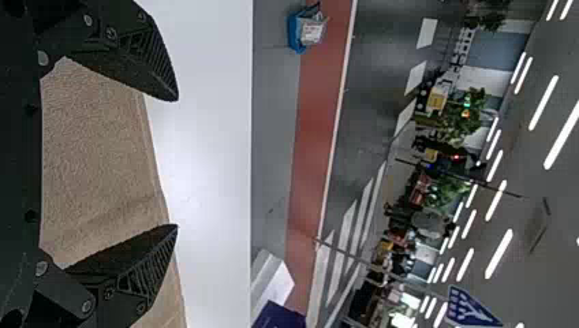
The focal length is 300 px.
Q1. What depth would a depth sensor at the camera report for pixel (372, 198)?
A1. 611 centimetres

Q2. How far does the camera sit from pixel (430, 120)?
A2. 778 centimetres

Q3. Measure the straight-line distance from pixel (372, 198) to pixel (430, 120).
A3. 321 centimetres

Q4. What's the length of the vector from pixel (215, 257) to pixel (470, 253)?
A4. 927 centimetres

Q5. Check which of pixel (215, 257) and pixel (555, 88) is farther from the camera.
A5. pixel (555, 88)

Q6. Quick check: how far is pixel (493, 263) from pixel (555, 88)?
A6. 384 centimetres

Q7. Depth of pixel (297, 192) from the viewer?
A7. 274 centimetres

